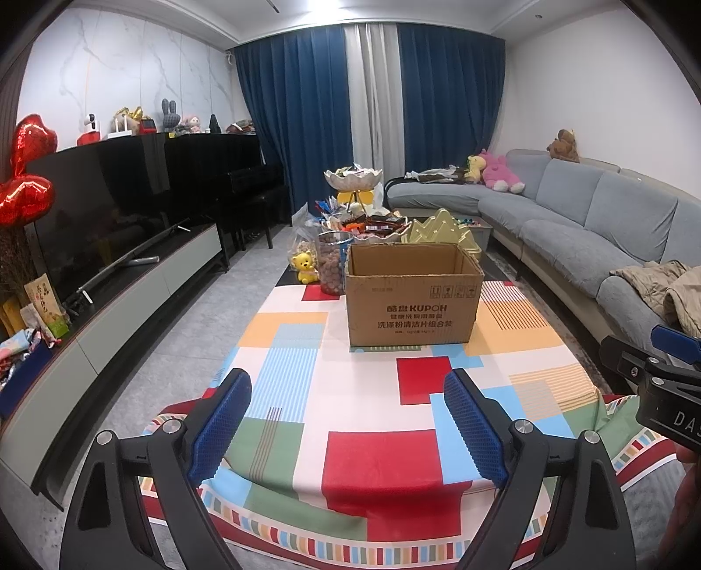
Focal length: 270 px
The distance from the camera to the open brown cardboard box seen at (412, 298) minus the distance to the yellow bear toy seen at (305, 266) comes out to -0.291 meters.
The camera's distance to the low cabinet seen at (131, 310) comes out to 0.961 meters.
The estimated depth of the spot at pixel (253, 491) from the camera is 0.237 meters.
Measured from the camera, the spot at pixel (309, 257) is 0.723 meters away.
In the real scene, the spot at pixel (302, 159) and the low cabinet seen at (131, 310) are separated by 2.298 meters, point to point.
